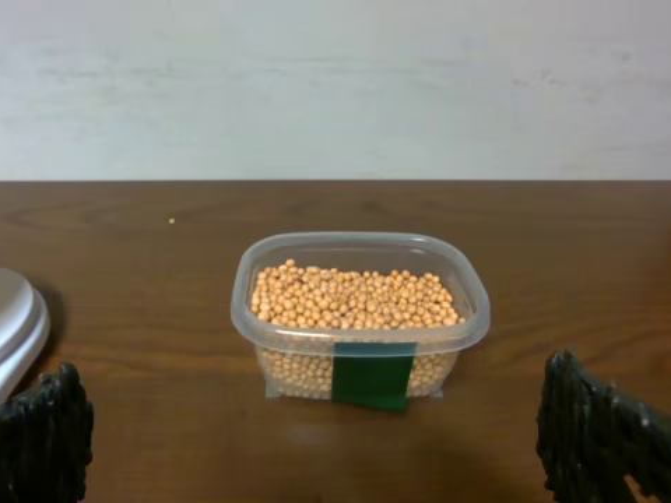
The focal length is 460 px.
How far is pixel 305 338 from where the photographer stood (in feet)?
0.822

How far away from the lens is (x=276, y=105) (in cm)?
56.7

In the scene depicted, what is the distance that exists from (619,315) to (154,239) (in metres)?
0.442

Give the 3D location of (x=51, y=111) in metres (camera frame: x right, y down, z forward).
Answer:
(-0.358, -0.177, 0.543)

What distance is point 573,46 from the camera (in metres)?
0.567

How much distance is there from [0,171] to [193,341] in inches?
17.72

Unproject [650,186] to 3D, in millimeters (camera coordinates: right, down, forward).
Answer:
(427, -89, 642)

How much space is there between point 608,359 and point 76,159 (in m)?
0.626

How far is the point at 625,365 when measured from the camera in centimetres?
34.1

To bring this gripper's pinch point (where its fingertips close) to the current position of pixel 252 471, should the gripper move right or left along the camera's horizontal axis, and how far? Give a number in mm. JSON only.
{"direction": "left", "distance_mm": 41}

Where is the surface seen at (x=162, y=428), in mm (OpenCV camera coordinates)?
(-108, 111, 277)

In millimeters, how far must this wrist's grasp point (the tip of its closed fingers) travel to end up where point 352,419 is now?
208

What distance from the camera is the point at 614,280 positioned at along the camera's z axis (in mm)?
443

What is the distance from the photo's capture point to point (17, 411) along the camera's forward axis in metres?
0.075

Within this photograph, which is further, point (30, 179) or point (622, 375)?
point (30, 179)

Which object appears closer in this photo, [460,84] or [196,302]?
[196,302]

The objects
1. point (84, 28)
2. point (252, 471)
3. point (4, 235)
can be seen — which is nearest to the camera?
point (252, 471)

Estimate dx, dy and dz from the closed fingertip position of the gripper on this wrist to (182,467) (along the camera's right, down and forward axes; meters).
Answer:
(-0.082, 0.090, 0.161)

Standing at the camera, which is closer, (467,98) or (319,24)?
(319,24)

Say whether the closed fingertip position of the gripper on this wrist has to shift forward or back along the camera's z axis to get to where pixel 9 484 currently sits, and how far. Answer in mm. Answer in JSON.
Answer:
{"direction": "back", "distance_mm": 24}

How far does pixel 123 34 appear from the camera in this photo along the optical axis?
508 mm

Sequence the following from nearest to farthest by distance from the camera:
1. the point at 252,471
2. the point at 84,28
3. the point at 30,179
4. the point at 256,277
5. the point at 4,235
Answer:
the point at 252,471
the point at 256,277
the point at 4,235
the point at 84,28
the point at 30,179

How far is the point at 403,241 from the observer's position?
344 mm

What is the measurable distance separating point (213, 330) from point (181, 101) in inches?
13.15

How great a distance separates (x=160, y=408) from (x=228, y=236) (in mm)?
224

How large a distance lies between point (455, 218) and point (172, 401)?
0.374 meters

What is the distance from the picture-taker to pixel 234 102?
22.04 inches
